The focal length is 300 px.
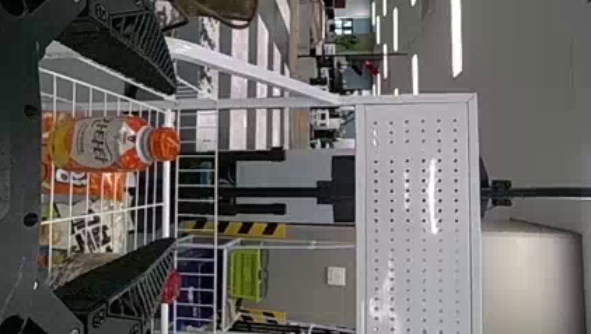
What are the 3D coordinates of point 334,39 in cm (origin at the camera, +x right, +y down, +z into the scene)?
(106.0, -350.6, 829.0)

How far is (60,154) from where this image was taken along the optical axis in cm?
31.6

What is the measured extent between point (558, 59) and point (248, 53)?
299.1 centimetres

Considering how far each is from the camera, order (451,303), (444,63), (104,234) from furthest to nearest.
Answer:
(444,63) > (104,234) > (451,303)

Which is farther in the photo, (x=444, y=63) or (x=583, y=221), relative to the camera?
(x=444, y=63)

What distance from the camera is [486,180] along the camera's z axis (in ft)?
4.27

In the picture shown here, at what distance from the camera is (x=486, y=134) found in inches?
116.39

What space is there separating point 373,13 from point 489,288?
7.84m

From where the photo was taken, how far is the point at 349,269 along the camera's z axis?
208.1 centimetres

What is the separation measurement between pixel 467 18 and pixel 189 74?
3286mm

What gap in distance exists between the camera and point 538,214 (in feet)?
7.22

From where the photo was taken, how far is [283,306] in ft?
7.05

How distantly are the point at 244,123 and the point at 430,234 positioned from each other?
296.3cm

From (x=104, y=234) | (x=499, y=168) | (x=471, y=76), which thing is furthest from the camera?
(x=471, y=76)

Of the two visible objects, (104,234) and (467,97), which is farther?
(104,234)

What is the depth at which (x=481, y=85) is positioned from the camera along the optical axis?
3.14 metres

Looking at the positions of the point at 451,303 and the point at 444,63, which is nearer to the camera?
the point at 451,303

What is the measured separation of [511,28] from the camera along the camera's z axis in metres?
2.71

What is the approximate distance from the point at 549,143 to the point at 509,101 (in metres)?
0.66

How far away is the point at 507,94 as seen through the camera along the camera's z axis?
2695 mm

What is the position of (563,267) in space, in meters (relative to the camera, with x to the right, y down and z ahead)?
(1.654, 0.622, 1.856)

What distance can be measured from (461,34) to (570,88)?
2.00 meters

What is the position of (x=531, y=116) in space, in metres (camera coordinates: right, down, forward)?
(1.861, -0.398, 2.363)
